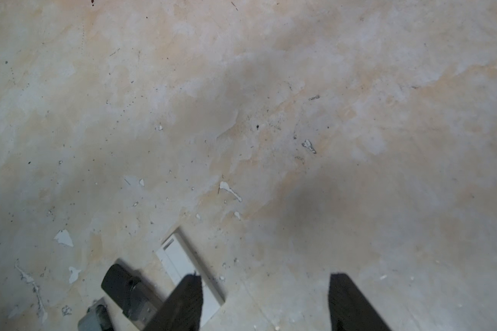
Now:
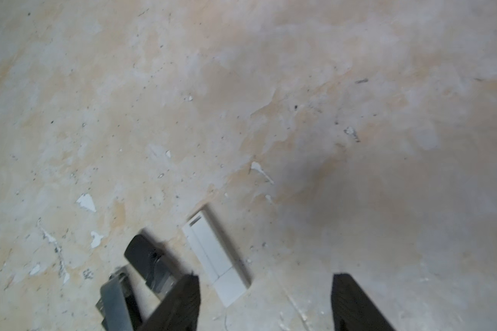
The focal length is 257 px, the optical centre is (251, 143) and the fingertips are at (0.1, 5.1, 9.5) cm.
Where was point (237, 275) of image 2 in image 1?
[211, 293]
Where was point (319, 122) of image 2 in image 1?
[279, 138]
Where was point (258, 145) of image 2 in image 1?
[226, 165]
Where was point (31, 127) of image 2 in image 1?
[8, 169]
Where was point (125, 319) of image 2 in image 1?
out of view
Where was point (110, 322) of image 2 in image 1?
out of view
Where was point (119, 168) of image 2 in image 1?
[95, 201]
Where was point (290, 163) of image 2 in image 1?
[255, 179]
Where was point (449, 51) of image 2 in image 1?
[388, 64]
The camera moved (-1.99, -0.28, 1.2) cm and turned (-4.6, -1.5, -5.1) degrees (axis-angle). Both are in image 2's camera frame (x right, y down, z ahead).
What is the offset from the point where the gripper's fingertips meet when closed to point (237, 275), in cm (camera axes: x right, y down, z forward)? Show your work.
Match in image 1: (211, 293)
Lens distortion: small
With the camera's turn undone = (211, 293) rotated by (4.6, 1.5, 5.1) degrees = (208, 262)
Shift in x = 208 − 237 = -29 px
Pixels from centre = 208 − 251 = -43 px
Depth = (focal length × move right − pixels from centre × move ahead) ÷ shift = (257 × (-1.99) − (-43) × 1.2) ÷ (-29) = (-511.43 − (-51.6)) ÷ (-29) = -459.83 ÷ (-29) = 15.9 cm
Right of the camera ≈ -0.9 cm
Down from the camera ≈ 7.6 cm
From the fingertips = (right, down, depth) − fingertips = (-0.9, 7.6, 15.9) − (0.1, 5.1, 9.5) = (-1.0, 2.5, 6.4) cm
Would the fingertips close on that exact spot? no
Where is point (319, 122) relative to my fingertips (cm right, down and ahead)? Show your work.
Match in image 1: (279, 138)
Lens distortion: small
With the camera's turn undone = (279, 138) rotated by (4.6, 1.5, 5.1) degrees = (287, 120)
Shift in x = 287 − 319 = -32 px
Pixels from centre = 287 − 251 = 36 px
Depth = (focal length × move right − pixels from centre × move ahead) ÷ shift = (257 × (-1.99) − 36 × 1.2) ÷ (-32) = (-511.43 − 43.2) ÷ (-32) = -554.63 ÷ (-32) = 17.3 cm
Right of the camera = (x − centre x) × depth ÷ focal length = (319 − 251) × 17.3 ÷ 257 = 4.6 cm
Down from the camera = (y − centre y) × depth ÷ focal length = (122 − 143) × 17.3 ÷ 257 = -1.4 cm
From the fingertips = (right, down, depth) − fingertips = (4.6, -1.4, 17.3) − (0.1, 5.1, 9.5) = (4.5, -6.5, 7.8) cm
Would the fingertips close on that exact spot? no
